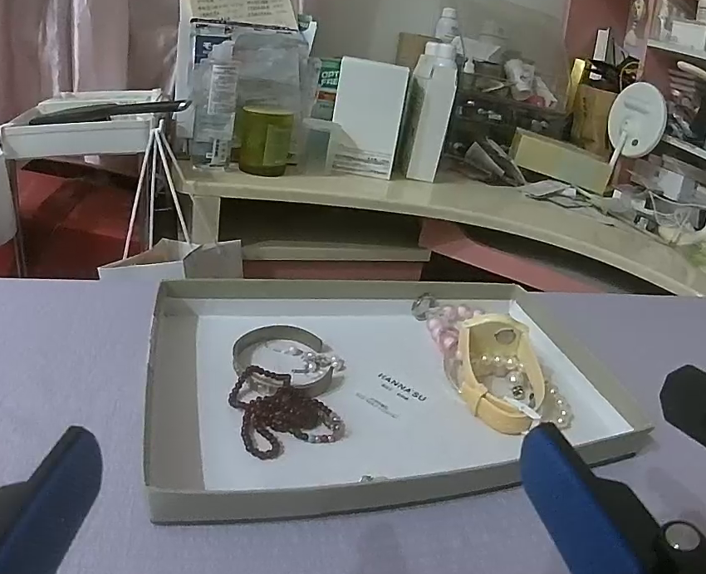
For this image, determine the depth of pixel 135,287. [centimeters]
37.6 centimeters
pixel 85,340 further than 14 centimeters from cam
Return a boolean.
True
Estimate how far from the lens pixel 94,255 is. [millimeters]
615 millimeters
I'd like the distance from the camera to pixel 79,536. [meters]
0.181 meters
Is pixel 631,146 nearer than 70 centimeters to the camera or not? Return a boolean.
False
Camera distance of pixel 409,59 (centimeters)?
103.9 centimeters
